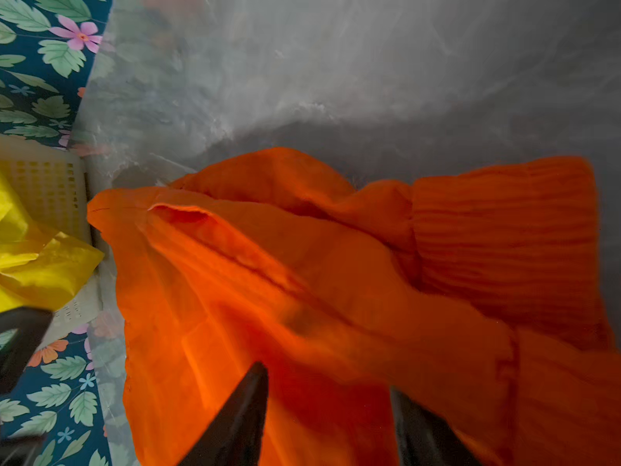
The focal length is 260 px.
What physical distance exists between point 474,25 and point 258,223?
0.104 m

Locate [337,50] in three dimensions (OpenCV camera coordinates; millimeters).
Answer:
(14, -84, 124)

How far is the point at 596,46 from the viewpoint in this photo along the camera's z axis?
0.227ft

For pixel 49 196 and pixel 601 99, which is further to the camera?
pixel 49 196

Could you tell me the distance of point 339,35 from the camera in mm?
123

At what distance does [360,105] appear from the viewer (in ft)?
0.394

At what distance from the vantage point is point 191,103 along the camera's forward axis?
0.220 m

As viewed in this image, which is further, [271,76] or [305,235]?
[271,76]

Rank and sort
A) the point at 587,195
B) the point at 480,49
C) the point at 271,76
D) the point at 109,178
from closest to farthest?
the point at 587,195, the point at 480,49, the point at 271,76, the point at 109,178

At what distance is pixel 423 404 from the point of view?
6.9 centimetres

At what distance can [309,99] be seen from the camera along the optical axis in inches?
5.47

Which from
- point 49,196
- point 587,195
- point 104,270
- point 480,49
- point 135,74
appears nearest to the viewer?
point 587,195

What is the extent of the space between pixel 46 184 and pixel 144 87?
282 mm

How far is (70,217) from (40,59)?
8.70 inches

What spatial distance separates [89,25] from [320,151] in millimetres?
442

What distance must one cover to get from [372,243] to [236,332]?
0.083m

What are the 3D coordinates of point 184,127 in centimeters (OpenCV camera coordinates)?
(-10.9, -8.7, 23.2)

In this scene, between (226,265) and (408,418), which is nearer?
(408,418)

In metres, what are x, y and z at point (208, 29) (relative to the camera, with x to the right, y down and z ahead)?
(-0.074, -0.140, 0.192)

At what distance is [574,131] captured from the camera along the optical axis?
0.245 ft

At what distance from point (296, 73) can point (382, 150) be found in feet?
0.223

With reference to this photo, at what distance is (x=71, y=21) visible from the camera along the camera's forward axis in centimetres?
35.8

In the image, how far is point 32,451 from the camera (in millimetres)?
121
